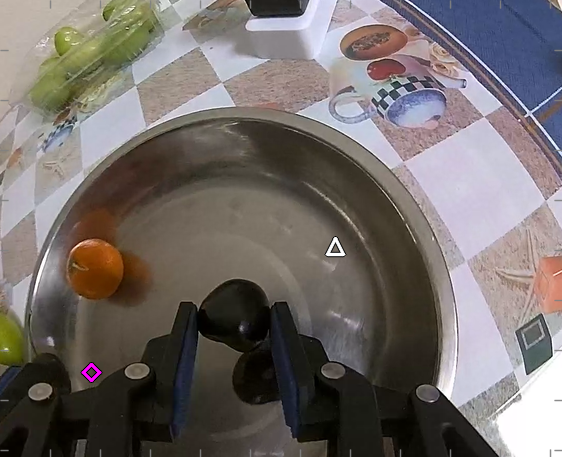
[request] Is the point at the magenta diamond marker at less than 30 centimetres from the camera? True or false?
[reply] true
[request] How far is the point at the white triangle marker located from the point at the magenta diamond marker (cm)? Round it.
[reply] 17
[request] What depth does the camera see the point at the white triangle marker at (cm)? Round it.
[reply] 16
